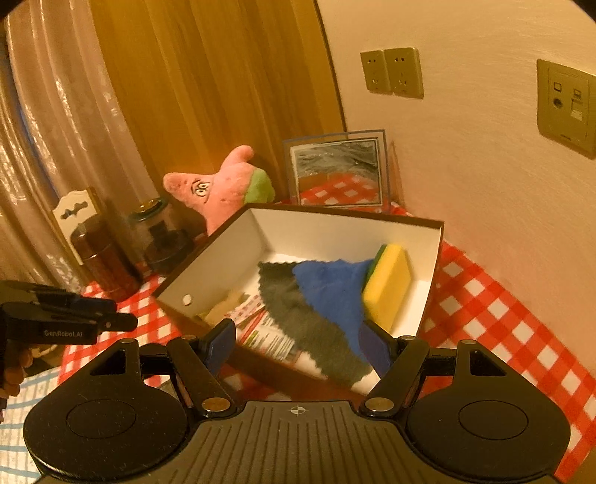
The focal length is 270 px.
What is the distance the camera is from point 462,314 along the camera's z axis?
0.337 meters

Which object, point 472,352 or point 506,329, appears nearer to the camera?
point 472,352

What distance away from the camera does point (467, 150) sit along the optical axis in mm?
331

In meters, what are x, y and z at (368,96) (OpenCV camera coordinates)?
(0.149, -0.341, 0.506)

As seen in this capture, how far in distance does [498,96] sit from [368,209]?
0.353m

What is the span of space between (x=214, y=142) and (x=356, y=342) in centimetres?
51.8

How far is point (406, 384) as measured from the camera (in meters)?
0.065

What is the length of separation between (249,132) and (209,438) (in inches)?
25.41

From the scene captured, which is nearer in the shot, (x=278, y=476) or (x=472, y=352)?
(x=278, y=476)

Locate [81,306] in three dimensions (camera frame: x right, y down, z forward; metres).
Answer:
(-0.225, 0.051, 0.223)

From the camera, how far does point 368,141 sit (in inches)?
19.73

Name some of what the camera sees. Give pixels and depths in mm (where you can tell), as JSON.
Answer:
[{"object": "pink star plush toy", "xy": [223, 190], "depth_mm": 540}, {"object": "dark grey cloth", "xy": [294, 309], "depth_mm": 397}, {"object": "brown box", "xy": [432, 268]}, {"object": "blue checked cloth", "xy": [22, 409]}, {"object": "curtain", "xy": [56, 130]}]

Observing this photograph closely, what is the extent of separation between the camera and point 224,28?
43.4cm

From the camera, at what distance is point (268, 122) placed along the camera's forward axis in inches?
23.43

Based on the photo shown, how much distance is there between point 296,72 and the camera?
54.5 centimetres

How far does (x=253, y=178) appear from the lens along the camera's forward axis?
563 mm

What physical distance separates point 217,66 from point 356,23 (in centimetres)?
30.7

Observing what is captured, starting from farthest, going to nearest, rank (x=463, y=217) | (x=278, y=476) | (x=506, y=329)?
(x=463, y=217) → (x=506, y=329) → (x=278, y=476)
